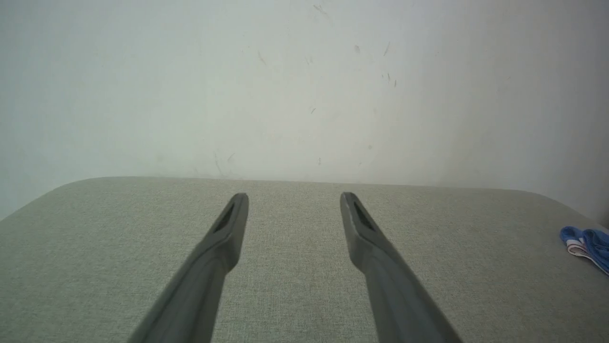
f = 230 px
**Question:** which one is more distant the spot at pixel 290,34 or the spot at pixel 119,311
Reply in plain English.
**Answer:** That's the spot at pixel 290,34.

**Question:** From where this photo was taken, how far away is the spot at pixel 377,28? Reply in plain English.
**Answer:** Depth: 46.9 cm.

**Question:** How far is the spot at pixel 324,70 from me, looking through this camera? Reply in plain English.
**Answer:** 50.7 cm, roughly.

**Question:** At what distance from the camera does the spot at pixel 356,27 appear? Reply in plain English.
**Answer:** Roughly 46.7 cm from the viewpoint.

**Question:** Quick one: depth of the spot at pixel 187,143? Reply in plain English.
**Answer:** Roughly 58.5 cm from the viewpoint.

**Question:** In three-dimensional space, how far apart are the spot at pixel 119,311 and the spot at pixel 356,27? Reply in plain English.
**Answer:** I get 56.1 cm.

**Question:** What's the distance to the spot at pixel 173,124 from the camera position? Reply in plain English.
**Answer:** About 56.0 cm from the camera.

**Question:** Estimate the distance that separates the spot at pixel 187,143 and the spot at pixel 377,28. Reply in plain English.
**Answer:** About 50.5 cm apart.

